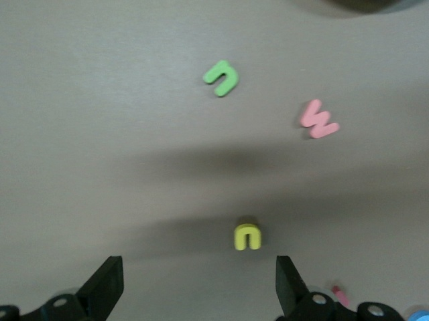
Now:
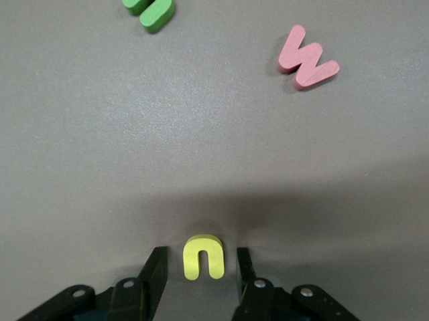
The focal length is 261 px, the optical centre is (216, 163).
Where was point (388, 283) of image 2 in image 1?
[351, 253]
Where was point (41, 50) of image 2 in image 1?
[143, 104]
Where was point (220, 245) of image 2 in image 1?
[256, 232]
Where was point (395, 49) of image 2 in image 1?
[375, 115]
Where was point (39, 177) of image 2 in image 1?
[141, 188]
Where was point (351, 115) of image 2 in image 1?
[342, 155]
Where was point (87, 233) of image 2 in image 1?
[172, 223]
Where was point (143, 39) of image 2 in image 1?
[213, 100]
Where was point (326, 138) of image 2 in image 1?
[325, 169]
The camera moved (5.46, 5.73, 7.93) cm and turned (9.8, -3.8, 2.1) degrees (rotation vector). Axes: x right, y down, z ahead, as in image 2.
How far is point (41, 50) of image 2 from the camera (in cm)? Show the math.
Same point in image 1: (143, 104)
Lens distortion: small
With the camera's turn undone = (143, 104) rotated by (-9.8, 3.8, -2.1) degrees = (162, 152)
Shift in x = 162 - 41 = 121 px
Pixels from centre = 162 - 216 = -54 px
Depth = (focal length * move right - pixels from centre * move ahead) / shift = (261 * 5.46 - (-54) * 7.93) / 121 = (1425.06 - (-428.22)) / 121 = 1853.28 / 121 = 15.3 cm
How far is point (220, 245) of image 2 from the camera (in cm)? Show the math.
Same point in image 1: (256, 232)
Lens distortion: small
With the camera's turn undone = (256, 232) rotated by (-9.8, 3.8, -2.1) degrees = (281, 282)
Shift in x = 281 - 220 = 61 px
Pixels from centre = 281 - 216 = 65 px
Depth = (focal length * move right - pixels from centre * move ahead) / shift = (261 * 5.46 - 65 * 7.93) / 61 = (1425.06 - 515.45) / 61 = 909.61 / 61 = 14.9 cm
